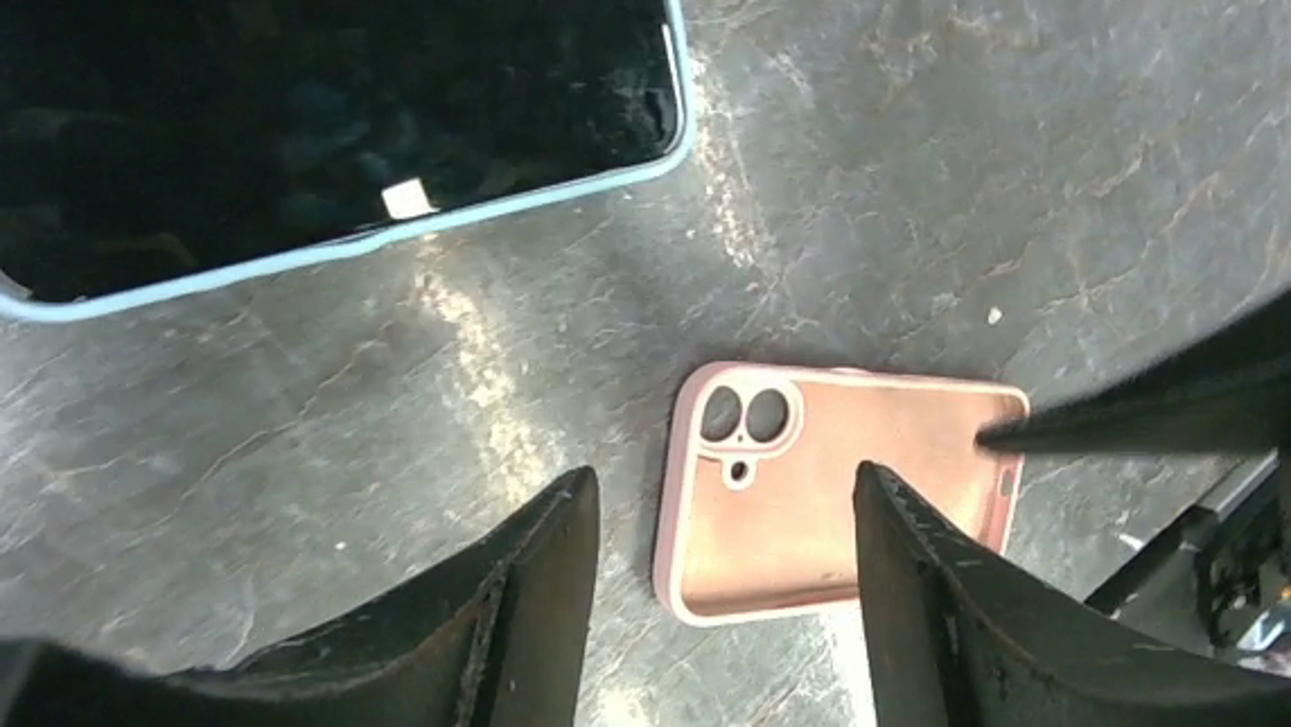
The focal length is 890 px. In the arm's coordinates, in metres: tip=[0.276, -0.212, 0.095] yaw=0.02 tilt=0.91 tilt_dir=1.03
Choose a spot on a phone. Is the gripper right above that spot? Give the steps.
Phone: pixel (770, 441)
Going straight down, the gripper lands at: (526, 410)
Offset right in the image: about 0.078 m
Offset up in the image: about -0.019 m
Image right, in the arm's axes = (cos(yaw), sin(yaw)) = (cos(0.02), sin(0.02)) = (1.000, 0.020)
Image up, in the arm's axes = (-sin(yaw), cos(yaw)) = (-0.020, 1.000)
Move = offset right * image right + offset up * image up = 0.078 * (1.000, 0.020) + (-0.019) * (-0.020, 1.000) = (0.078, -0.017) m
New position = tip + move = (0.276, -0.212) + (0.078, -0.017) = (0.354, -0.229) m
Distance to move = sqrt(0.078^2 + (-0.017)^2) = 0.080 m
Lined up (within 0.02 m)? 0.080 >= 0.02, so no
